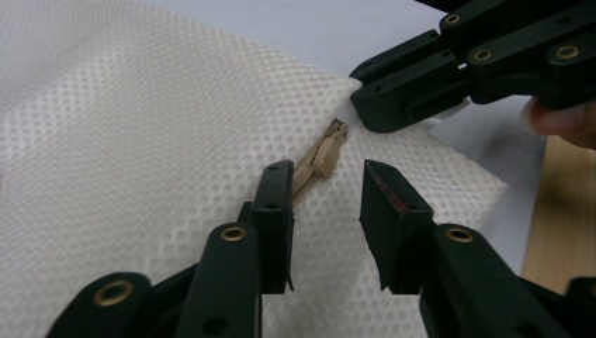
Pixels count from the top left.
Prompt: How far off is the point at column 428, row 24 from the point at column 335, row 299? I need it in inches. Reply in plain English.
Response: distance from the point at column 335, row 299 to the point at column 428, row 24 is roughly 10.5 in

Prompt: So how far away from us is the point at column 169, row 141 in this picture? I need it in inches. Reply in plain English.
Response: Relative to the camera, the point at column 169, row 141 sits at a depth of 5.7 in.

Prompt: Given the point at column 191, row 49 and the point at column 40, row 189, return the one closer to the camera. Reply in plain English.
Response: For the point at column 191, row 49 versus the point at column 40, row 189, closer to the camera is the point at column 40, row 189.

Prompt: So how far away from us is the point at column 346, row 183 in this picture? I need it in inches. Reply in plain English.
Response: The depth of the point at column 346, row 183 is 4.5 in.

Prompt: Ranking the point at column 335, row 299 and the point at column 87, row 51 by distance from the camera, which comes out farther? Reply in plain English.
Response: Looking at the point at column 335, row 299 and the point at column 87, row 51, the one further back is the point at column 87, row 51.

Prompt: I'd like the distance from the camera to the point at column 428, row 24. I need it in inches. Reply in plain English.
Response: In this image, the depth of the point at column 428, row 24 is roughly 10.8 in.

